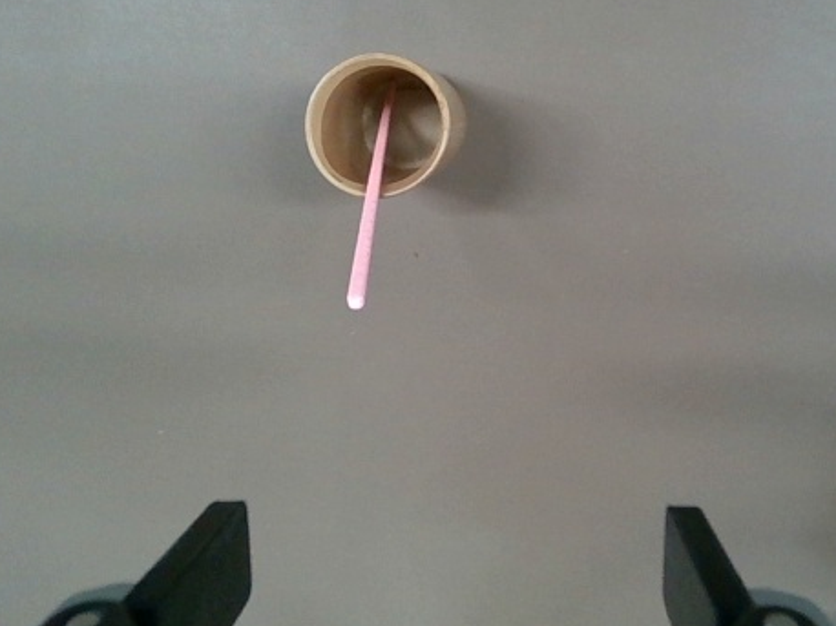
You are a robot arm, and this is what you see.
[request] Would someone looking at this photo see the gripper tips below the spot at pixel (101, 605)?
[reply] No.
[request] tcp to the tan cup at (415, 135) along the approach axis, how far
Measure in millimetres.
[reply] 366 millimetres.
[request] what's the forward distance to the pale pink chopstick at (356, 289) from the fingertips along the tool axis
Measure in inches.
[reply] 7.0 inches.
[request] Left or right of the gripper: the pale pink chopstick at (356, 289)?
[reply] Left.
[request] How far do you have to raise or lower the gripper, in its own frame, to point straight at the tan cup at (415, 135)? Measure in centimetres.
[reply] Up: 11.3 centimetres.
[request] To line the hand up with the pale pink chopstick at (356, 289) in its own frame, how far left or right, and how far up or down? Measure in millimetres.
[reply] Left: 61 millimetres, up: 28 millimetres.
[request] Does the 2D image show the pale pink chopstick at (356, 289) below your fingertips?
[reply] No.
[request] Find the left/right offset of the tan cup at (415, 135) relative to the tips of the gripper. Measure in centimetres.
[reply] Left: 5.5 centimetres.
